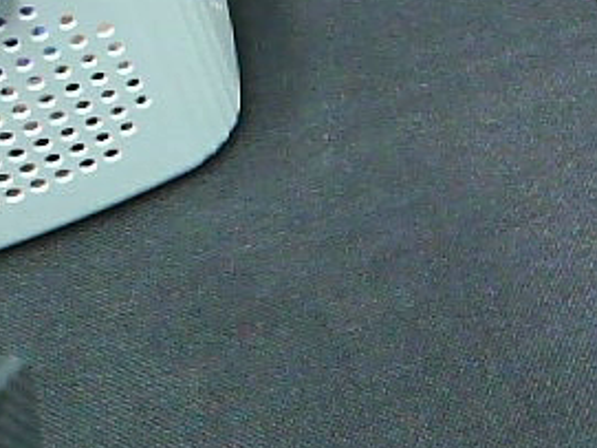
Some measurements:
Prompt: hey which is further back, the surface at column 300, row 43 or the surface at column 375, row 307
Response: The surface at column 300, row 43.

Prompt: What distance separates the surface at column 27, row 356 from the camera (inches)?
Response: 18 in.

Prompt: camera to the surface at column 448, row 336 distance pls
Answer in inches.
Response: 16 in.

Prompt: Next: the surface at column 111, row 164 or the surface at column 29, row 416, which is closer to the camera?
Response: The surface at column 29, row 416.

